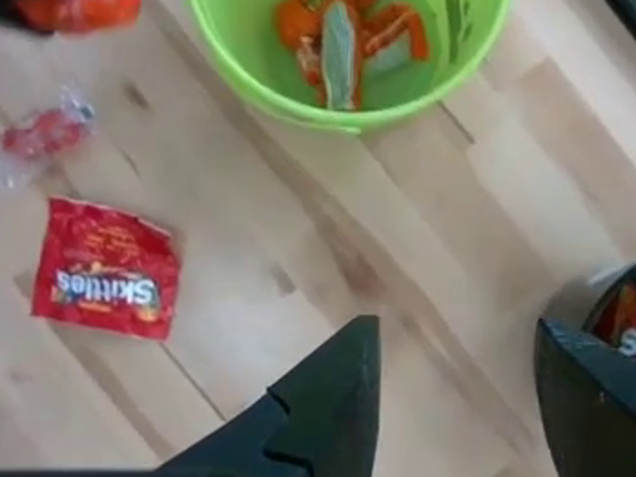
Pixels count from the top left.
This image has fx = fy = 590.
In terms of distance to the camera, between the green cup at x=347, y=17 and the point at x=102, y=345 the larger belongs to the point at x=102, y=345.
The picture puts the point at x=458, y=210 at a depth of 36.9 centimetres.
As the crow flies, the point at x=221, y=417 to the point at x=102, y=345 is 8.4 centimetres.
Seen from the camera, the point at x=367, y=235 lies at a depth of 37.4 centimetres.
The 3D distance between the point at x=290, y=168 and the green cup at x=347, y=17 comes to 9.7 centimetres.
The estimated depth of the point at x=221, y=417 from the camera is 37.8 centimetres.
The distance from the camera to the point at x=290, y=168 is 37.9 centimetres.
The 3D distance between the point at x=367, y=235 and the point at x=124, y=60 comes to 18.4 centimetres.
